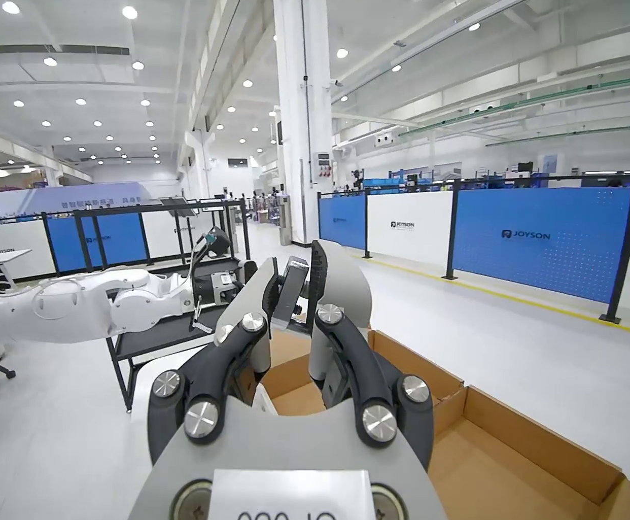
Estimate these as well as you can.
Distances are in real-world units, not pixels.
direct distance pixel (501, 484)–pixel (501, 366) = 155.8 centimetres
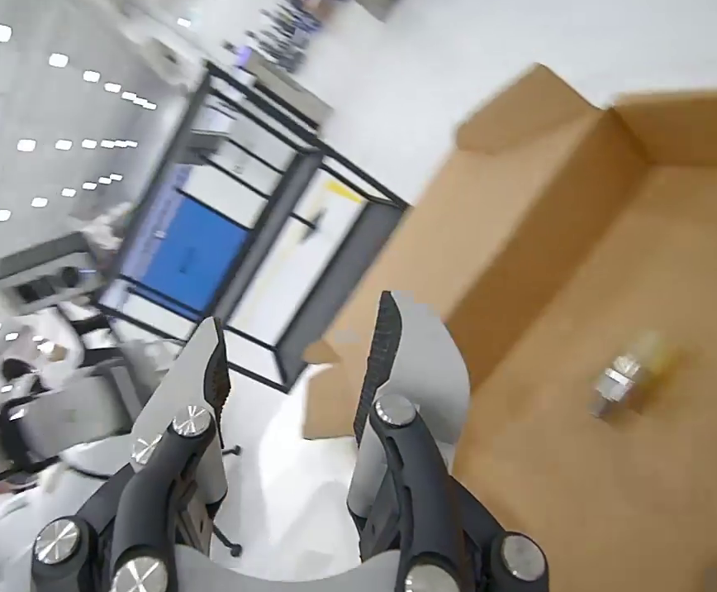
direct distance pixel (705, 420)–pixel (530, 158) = 22.3 centimetres
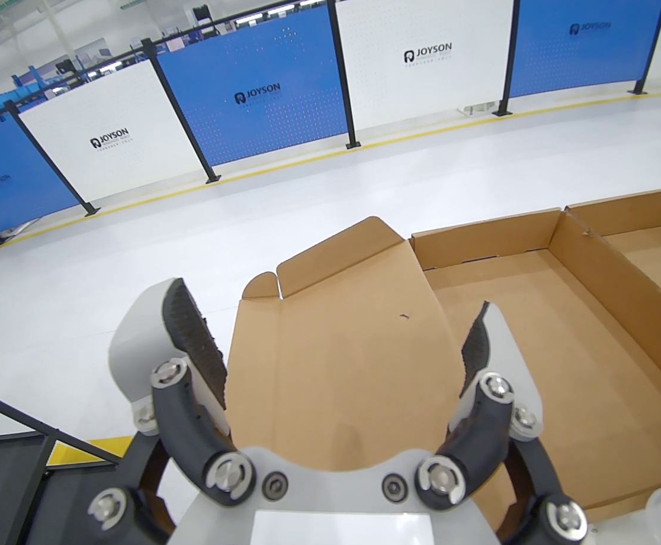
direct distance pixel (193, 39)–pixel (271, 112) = 85.7 centimetres
